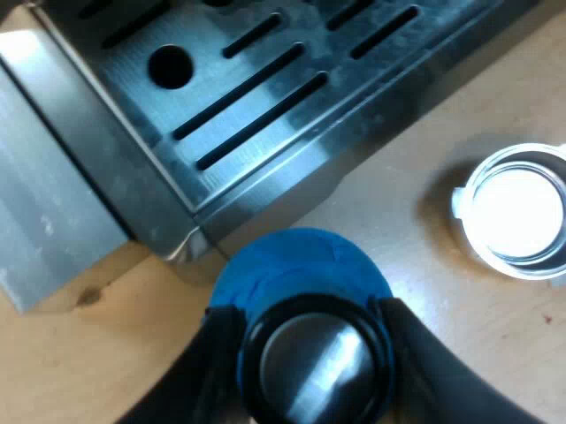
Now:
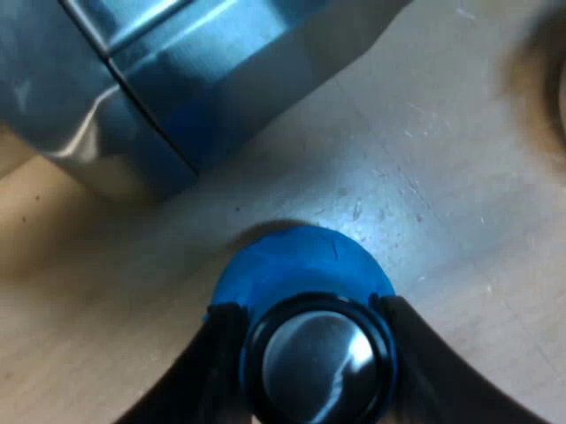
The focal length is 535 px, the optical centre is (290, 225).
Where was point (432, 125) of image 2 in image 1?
[375, 235]
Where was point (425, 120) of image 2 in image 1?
[371, 232]
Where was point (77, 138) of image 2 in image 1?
[176, 251]
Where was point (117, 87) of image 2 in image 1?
[197, 227]
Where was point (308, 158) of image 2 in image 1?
hidden
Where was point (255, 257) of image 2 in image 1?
moved
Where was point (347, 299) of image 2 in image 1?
moved
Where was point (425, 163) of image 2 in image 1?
[372, 257]
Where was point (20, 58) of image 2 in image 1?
[153, 217]
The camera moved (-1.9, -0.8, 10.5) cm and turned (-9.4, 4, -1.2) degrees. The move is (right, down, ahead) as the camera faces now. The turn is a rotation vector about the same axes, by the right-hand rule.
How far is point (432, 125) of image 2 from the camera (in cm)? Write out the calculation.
Same point in image 1: (375, 235)
Lens distortion: small
With the camera's turn undone = (375, 235) rotated by (9.4, -4, 1.2) degrees = (338, 148)
Parallax in x = 338 - 432 = -94 px
Pixels from centre = 338 - 290 = 48 px
Depth = (focal length * move right - pixels from centre * move ahead) / parallax = (535 * (-1.9) - 48 * 10.5) / (-94) = (-1016.5 - 504) / (-94) = -1520.5 / (-94) = 16.2 cm
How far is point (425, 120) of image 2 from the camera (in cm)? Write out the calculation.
Same point in image 1: (371, 232)
Lens distortion: small
With the camera's turn undone = (371, 232) rotated by (9.4, -4, 1.2) degrees = (334, 145)
Parallax in x = 334 - 425 = -91 px
Pixels from centre = 334 - 290 = 44 px
Depth = (focal length * move right - pixels from centre * move ahead) / parallax = (535 * (-1.9) - 44 * 10.5) / (-91) = (-1016.5 - 462) / (-91) = -1478.5 / (-91) = 16.2 cm
